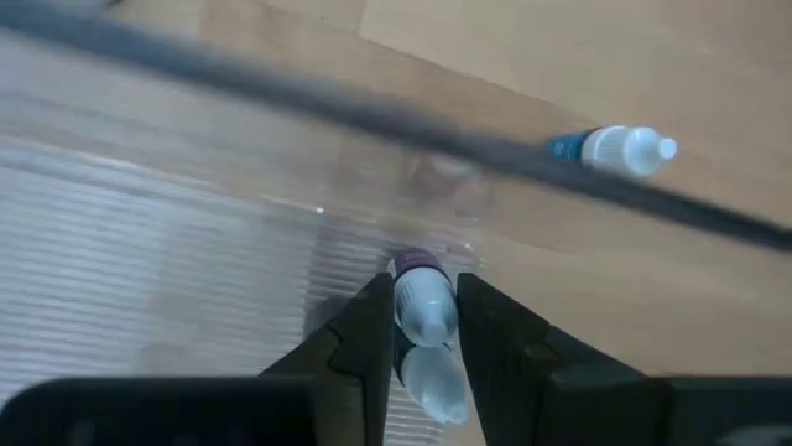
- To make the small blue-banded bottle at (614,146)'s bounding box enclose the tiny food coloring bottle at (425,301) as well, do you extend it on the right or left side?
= left
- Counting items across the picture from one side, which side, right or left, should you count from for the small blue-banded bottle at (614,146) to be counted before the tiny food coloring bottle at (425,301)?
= right
